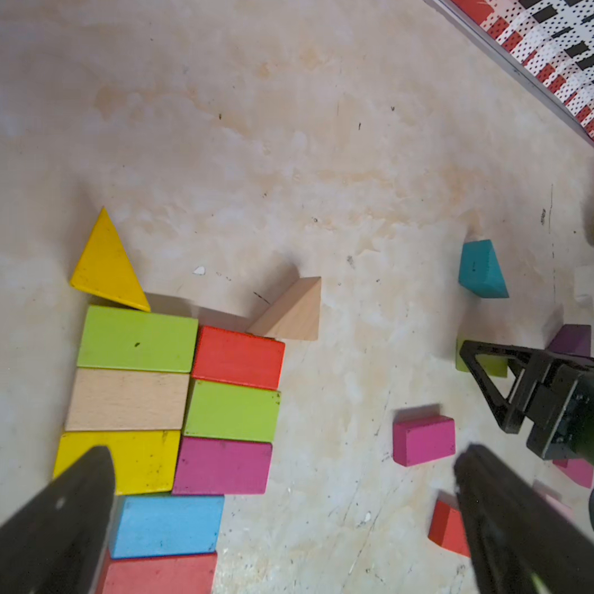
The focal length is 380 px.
- What depth would a depth sensor at the camera report for the teal wedge?
a: 9 cm b: 36 cm c: 18 cm
- b
- How far is the teal wedge laterally from where the fingertips are?
a: left 19 cm b: right 19 cm
- b
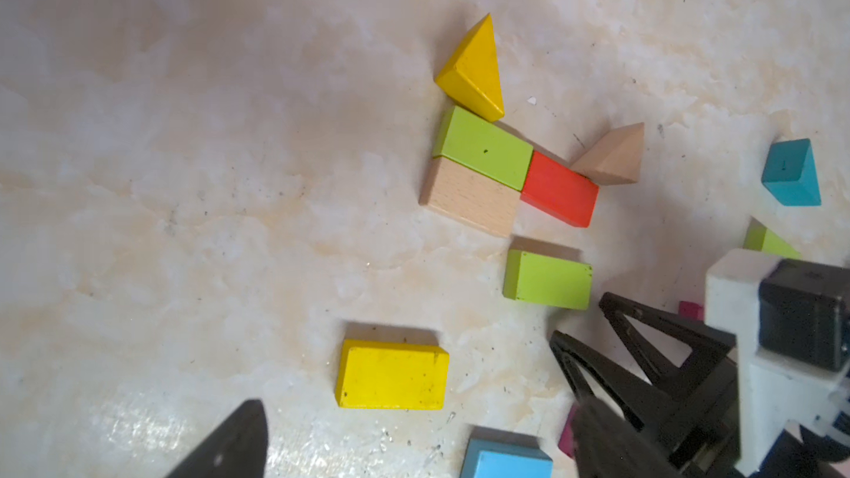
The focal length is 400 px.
- What depth would a depth sensor at the camera report for the yellow wedge?
a: 22 cm b: 48 cm
- a
- How far is the yellow wedge laterally from where the fingertips are?
a: left 3 cm b: right 3 cm
- b
